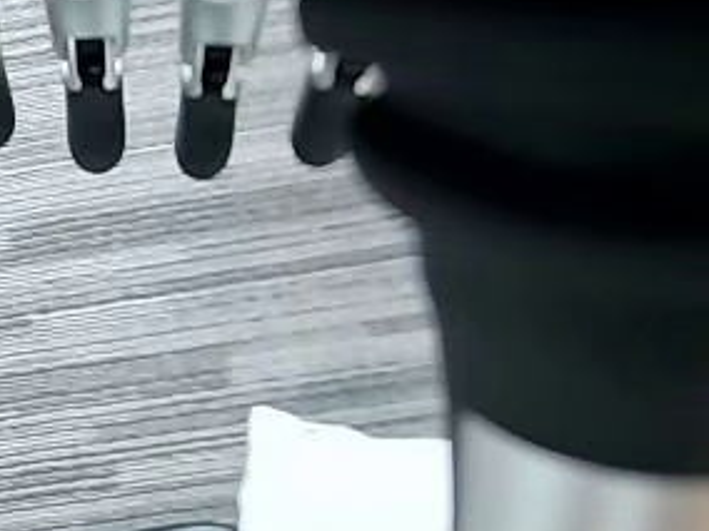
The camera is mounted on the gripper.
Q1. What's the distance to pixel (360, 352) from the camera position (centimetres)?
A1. 62 centimetres

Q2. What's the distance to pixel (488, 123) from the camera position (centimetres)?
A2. 5 centimetres

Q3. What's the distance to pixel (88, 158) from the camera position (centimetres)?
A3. 21 centimetres

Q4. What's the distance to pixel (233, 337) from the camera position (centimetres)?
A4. 61 centimetres

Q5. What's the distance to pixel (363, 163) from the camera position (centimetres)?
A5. 6 centimetres

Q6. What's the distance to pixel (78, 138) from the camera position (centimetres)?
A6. 19 centimetres

